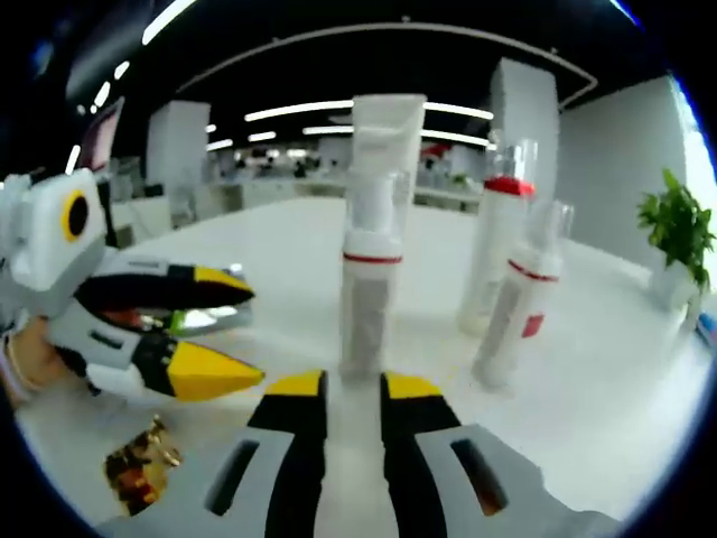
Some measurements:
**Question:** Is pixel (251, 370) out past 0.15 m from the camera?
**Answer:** Nope

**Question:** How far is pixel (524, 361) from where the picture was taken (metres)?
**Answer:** 0.154

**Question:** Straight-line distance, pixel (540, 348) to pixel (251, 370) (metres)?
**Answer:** 0.239

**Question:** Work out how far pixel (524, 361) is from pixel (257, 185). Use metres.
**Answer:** 3.095

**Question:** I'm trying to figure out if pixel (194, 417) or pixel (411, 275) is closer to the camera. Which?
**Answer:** pixel (194, 417)

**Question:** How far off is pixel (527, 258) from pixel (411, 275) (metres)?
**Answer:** 0.207

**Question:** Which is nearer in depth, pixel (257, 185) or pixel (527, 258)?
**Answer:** pixel (527, 258)

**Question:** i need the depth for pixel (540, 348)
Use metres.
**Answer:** 0.168

